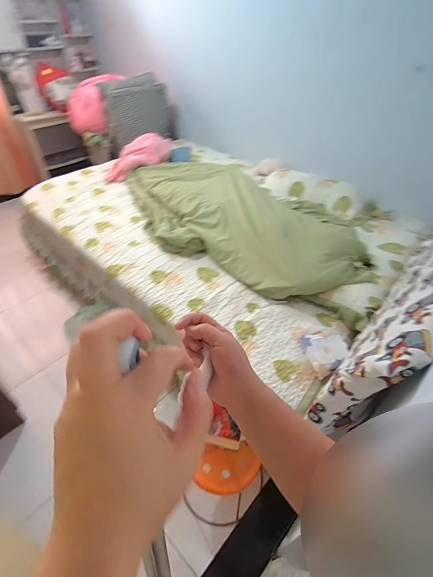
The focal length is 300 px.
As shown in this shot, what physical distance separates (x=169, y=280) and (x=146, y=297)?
12.7 cm

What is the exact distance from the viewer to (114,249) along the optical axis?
1.525 m

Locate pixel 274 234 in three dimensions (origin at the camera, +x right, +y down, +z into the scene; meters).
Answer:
(0.256, -0.239, 1.331)

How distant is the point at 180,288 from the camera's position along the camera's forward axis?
1.310 metres

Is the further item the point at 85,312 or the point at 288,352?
the point at 85,312

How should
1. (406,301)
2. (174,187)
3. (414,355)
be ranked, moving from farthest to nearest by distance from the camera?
(174,187), (406,301), (414,355)

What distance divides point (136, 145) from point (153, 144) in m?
0.169

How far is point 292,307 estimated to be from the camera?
1213 millimetres

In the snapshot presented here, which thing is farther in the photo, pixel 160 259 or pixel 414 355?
pixel 160 259

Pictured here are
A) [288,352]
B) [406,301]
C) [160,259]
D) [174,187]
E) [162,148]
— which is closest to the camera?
[406,301]

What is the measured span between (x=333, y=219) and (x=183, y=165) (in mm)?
1051

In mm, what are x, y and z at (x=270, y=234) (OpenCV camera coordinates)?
(241, -241, 1344)

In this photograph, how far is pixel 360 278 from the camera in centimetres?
125.1

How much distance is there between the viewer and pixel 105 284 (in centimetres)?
151.9

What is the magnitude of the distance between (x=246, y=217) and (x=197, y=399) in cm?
137.9

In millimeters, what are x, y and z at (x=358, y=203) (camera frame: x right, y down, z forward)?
(784, -467, 1663)

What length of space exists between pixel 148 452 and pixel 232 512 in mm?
1247

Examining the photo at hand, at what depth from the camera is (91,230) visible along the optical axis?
64.80 inches

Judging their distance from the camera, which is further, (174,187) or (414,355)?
(174,187)

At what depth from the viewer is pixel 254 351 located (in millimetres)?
1081

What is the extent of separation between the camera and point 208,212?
1604mm

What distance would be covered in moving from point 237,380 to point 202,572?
1.108m

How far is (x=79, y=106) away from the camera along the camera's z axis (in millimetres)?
2378
